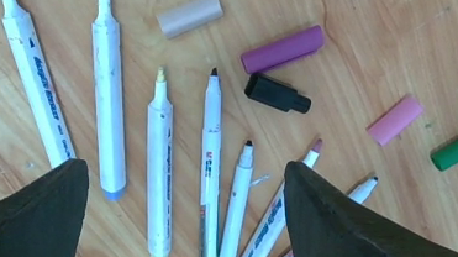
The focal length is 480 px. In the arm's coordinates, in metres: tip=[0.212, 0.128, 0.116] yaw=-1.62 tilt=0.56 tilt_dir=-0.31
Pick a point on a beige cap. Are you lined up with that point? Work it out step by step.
Beige cap: pixel (193, 15)
Spot straight below the gripper: (160, 89)
Offset right in the image ≈ 0.016 m
Offset up in the image ≈ 0.037 m
Image right, in the arm's axes = (cos(yaw), sin(yaw)) = (cos(-1.62), sin(-1.62)) = (-0.049, -0.999)
Image up, in the arm's axes = (-sin(yaw), cos(yaw)) = (0.999, -0.049)
Move = offset right * image right + offset up * image up = 0.016 * (-0.049, -0.999) + 0.037 * (0.999, -0.049) = (0.036, -0.018) m
Goal = tip + move = (0.212, 0.128) + (0.036, -0.018) = (0.248, 0.110) m
Distance to move = sqrt(0.036^2 + (-0.018)^2) = 0.040 m
Lined up (within 0.02 m)? 0.040 >= 0.02, so no
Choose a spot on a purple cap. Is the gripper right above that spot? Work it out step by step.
Purple cap: pixel (259, 59)
Spot straight below the gripper: (160, 89)
Offset right in the image ≈ 0.049 m
Offset up in the image ≈ 0.014 m
Image right, in the arm's axes = (cos(yaw), sin(yaw)) = (cos(-1.62), sin(-1.62)) = (-0.049, -0.999)
Image up, in the arm's axes = (-sin(yaw), cos(yaw)) = (0.999, -0.049)
Move = offset right * image right + offset up * image up = 0.049 * (-0.049, -0.999) + 0.014 * (0.999, -0.049) = (0.012, -0.050) m
Goal = tip + move = (0.212, 0.128) + (0.012, -0.050) = (0.224, 0.078) m
Distance to move = sqrt(0.012^2 + (-0.050)^2) = 0.051 m
Lined up (within 0.02 m)? 0.051 >= 0.02, so no
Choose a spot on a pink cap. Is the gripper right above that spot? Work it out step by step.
Pink cap: pixel (396, 120)
Spot straight below the gripper: (160, 89)
Offset right in the image ≈ 0.129 m
Offset up in the image ≈ -0.023 m
Image right, in the arm's axes = (cos(yaw), sin(yaw)) = (cos(-1.62), sin(-1.62)) = (-0.049, -0.999)
Image up, in the arm's axes = (-sin(yaw), cos(yaw)) = (0.999, -0.049)
Move = offset right * image right + offset up * image up = 0.129 * (-0.049, -0.999) + (-0.023) * (0.999, -0.049) = (-0.029, -0.128) m
Goal = tip + move = (0.212, 0.128) + (-0.029, -0.128) = (0.183, 0.000) m
Distance to move = sqrt((-0.029)^2 + (-0.128)^2) = 0.131 m
Lined up (within 0.02 m)? 0.131 >= 0.02, so no
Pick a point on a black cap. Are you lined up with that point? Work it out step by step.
Black cap: pixel (264, 90)
Spot straight below the gripper: (160, 89)
Offset right in the image ≈ 0.052 m
Offset up in the image ≈ -0.001 m
Image right, in the arm's axes = (cos(yaw), sin(yaw)) = (cos(-1.62), sin(-1.62)) = (-0.049, -0.999)
Image up, in the arm's axes = (-sin(yaw), cos(yaw)) = (0.999, -0.049)
Move = offset right * image right + offset up * image up = 0.052 * (-0.049, -0.999) + (-0.001) * (0.999, -0.049) = (-0.004, -0.052) m
Goal = tip + move = (0.212, 0.128) + (-0.004, -0.052) = (0.208, 0.076) m
Distance to move = sqrt((-0.004)^2 + (-0.052)^2) = 0.052 m
Lined up (within 0.02 m)? 0.052 >= 0.02, so no
